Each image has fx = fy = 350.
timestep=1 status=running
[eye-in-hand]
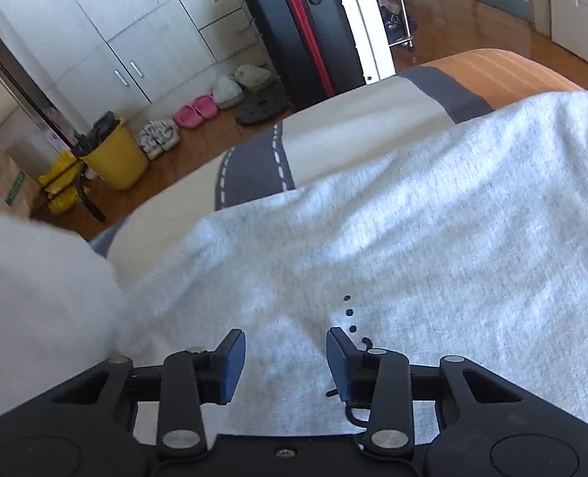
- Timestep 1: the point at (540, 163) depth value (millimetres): 162
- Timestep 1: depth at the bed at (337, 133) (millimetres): 259
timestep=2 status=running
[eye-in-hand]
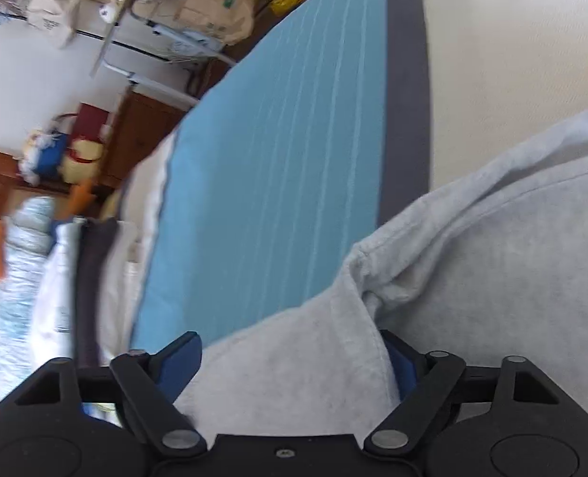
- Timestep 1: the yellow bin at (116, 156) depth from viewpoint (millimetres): 1160
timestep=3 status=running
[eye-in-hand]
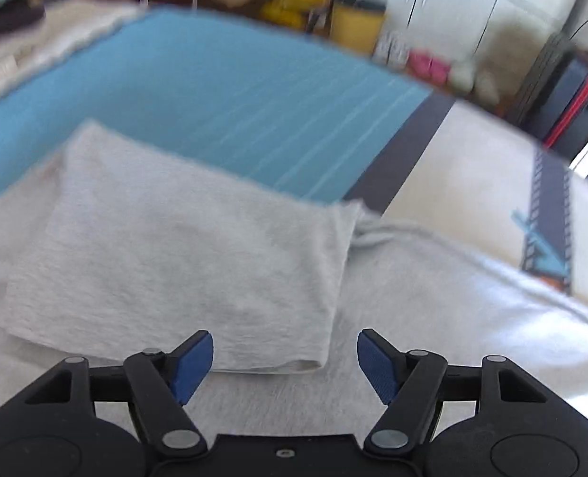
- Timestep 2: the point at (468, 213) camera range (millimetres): 121
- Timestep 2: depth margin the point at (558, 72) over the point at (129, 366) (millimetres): 26
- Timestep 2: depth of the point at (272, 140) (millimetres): 306
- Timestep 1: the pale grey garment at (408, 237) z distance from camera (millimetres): 181
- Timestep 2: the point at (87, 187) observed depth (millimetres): 1183
